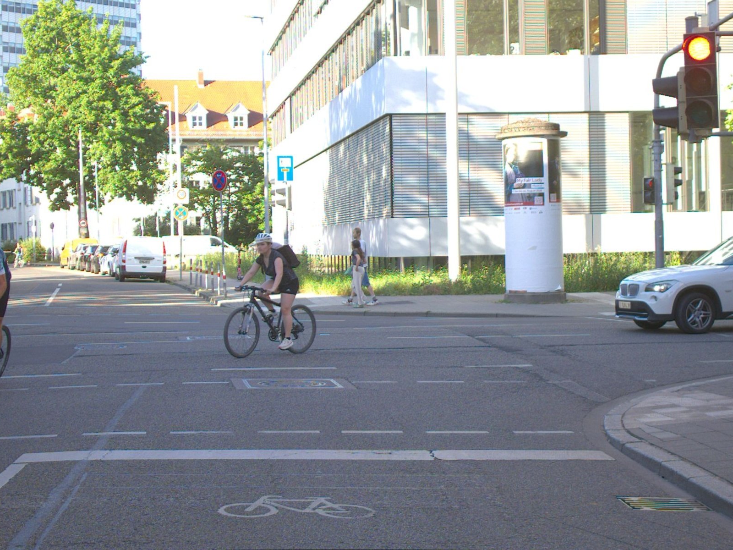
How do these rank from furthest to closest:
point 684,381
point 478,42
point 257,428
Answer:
point 478,42 > point 684,381 > point 257,428

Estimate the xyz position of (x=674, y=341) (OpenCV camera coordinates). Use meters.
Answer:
(4.44, 0.96, 22.75)

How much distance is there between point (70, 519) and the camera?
8.78 meters

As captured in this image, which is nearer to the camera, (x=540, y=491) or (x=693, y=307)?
(x=540, y=491)

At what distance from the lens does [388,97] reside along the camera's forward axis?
49.1 metres

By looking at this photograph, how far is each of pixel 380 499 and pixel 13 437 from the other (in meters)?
4.17

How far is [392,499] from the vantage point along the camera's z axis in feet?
32.0

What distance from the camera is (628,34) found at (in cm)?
4785

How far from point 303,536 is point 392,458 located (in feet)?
10.2

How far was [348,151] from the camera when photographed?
6099 centimetres

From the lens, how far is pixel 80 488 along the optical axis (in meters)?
9.88

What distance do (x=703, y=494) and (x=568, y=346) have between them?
40.6 feet

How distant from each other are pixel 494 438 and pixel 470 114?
3110 centimetres

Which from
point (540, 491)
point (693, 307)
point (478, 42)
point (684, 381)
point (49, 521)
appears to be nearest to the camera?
point (49, 521)

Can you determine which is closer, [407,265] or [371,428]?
[371,428]

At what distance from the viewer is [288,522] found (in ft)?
28.8

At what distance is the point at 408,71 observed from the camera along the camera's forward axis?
46.9 meters

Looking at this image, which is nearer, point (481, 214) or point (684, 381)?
point (684, 381)

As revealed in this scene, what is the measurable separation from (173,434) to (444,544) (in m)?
4.79

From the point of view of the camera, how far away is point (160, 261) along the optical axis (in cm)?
6272

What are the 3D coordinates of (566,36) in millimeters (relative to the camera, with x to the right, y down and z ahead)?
(6751, -7996, 53133)

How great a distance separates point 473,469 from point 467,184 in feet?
107

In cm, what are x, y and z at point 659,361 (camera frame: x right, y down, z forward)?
(361, 106, 1944)
